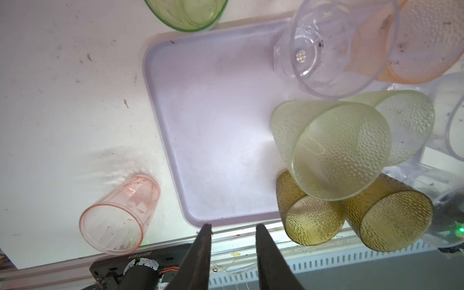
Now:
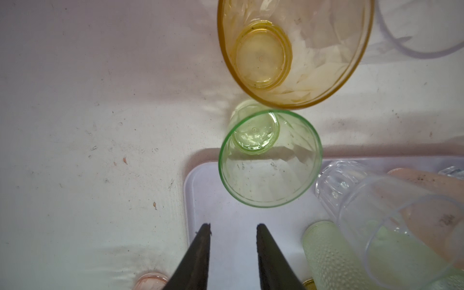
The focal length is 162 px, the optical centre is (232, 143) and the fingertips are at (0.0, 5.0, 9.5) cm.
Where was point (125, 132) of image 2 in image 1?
[82, 26]
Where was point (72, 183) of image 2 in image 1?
[49, 88]
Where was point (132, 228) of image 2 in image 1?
[111, 130]
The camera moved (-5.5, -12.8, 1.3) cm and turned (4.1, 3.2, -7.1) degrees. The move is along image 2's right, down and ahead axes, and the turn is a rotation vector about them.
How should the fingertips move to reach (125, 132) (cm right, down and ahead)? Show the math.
In image 1: (82, 26)
Lens distortion: small
With the camera's turn undone = (82, 26) rotated by (-4.1, -3.2, 7.1) degrees = (88, 20)
Parallax in y = 20 - 132 = -112 px
Pixels from centre = 20 - 143 = -123 px
Depth = (focal length · move down - pixels from centre · move ahead) / parallax = (162 · (-12.8) - (-123) · 1.3) / (-112) = (-2073.6 - (-159.9)) / (-112) = -1913.7 / (-112) = 17.1 cm
Right of the camera ≈ -11.3 cm
Down from the camera ≈ -1.0 cm
Offset = (right, down, depth) - fingertips = (-11.3, -1.0, 17.1) - (0.0, 5.0, 9.5) = (-11.3, -6.0, 7.6) cm
Would the fingertips close on that exact spot? no
